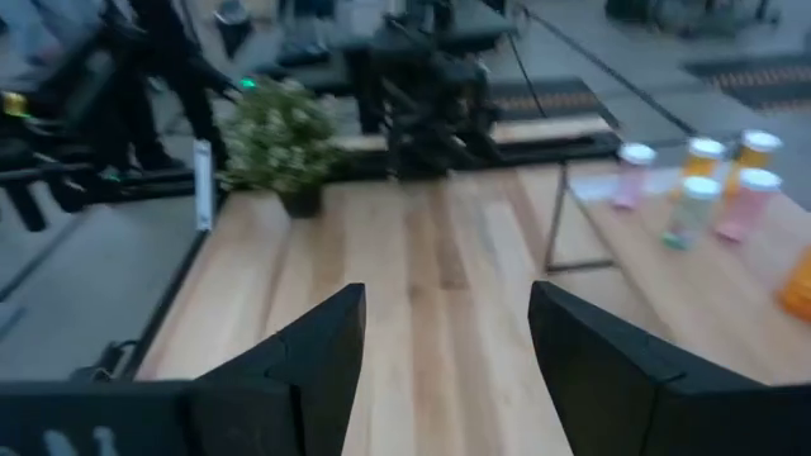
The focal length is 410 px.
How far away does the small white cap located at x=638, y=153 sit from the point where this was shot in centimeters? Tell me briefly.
Around 37.8 centimeters.
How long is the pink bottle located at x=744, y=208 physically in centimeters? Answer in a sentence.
I'd say 6.6 centimeters.
